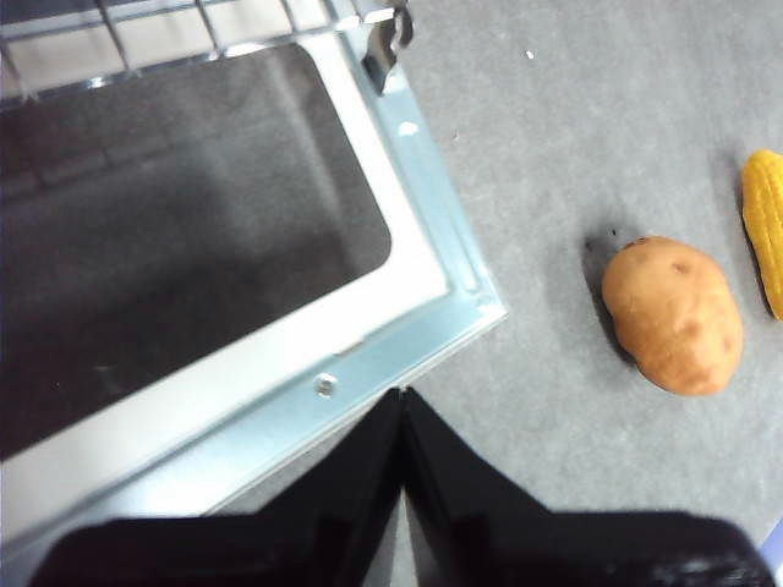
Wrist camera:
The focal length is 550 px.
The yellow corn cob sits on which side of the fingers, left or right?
Right
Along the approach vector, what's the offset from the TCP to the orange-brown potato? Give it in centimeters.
16.2 centimeters
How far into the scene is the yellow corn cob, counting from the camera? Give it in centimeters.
39.6 centimeters
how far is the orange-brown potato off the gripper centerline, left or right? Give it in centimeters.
Right 14.0 centimeters
